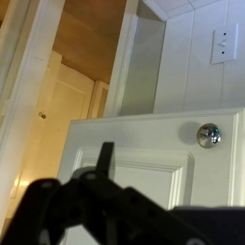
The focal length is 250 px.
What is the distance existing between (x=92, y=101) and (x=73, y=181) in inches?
141.52

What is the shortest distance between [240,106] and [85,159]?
0.395 metres

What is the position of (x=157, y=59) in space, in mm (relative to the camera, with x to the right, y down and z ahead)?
(120, -218, 851)

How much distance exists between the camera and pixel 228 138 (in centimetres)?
27.6

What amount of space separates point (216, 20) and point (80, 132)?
531mm

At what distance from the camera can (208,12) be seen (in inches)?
29.75

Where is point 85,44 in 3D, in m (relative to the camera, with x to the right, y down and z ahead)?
(-0.413, -0.870, 2.818)

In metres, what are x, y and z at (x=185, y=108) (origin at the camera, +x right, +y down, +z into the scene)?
(0.181, -0.041, 0.709)

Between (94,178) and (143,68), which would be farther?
(143,68)

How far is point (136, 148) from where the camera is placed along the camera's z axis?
1.238 feet

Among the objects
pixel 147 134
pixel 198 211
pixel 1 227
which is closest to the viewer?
pixel 198 211

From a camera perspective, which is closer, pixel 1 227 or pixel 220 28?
pixel 220 28

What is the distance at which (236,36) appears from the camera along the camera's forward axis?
0.658 m

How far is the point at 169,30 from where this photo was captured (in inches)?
33.57

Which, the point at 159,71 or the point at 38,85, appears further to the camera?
the point at 38,85

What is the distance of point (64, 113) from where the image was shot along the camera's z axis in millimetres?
3361

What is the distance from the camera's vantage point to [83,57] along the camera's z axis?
3120 millimetres

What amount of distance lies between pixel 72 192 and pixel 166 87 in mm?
704

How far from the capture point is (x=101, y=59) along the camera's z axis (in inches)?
121.51

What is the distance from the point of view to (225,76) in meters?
0.648

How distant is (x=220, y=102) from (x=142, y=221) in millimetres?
613

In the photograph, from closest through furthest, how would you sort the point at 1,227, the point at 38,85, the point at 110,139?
1. the point at 110,139
2. the point at 1,227
3. the point at 38,85

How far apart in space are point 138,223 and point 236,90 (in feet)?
2.015
